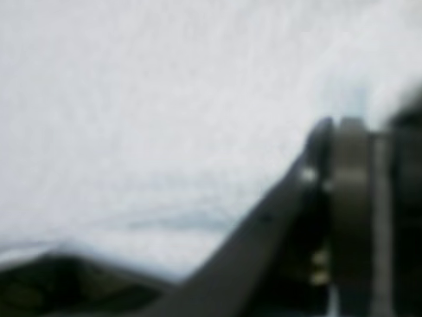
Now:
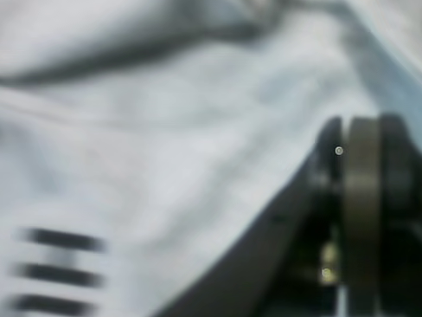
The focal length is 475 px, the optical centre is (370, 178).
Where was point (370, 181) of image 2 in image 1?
moved
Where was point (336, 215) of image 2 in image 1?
on the gripper
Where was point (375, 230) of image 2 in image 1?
on the gripper
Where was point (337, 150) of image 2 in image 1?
on the gripper
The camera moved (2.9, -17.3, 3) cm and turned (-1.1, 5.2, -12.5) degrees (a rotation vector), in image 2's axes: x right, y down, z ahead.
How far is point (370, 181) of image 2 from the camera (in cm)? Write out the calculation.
In image 1: it moved, so can't triangulate
Estimated depth ≈ 9.1 cm
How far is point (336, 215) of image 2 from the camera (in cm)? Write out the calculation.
In image 1: it moves with the camera, so can't triangulate
Estimated depth ≈ 9.3 cm
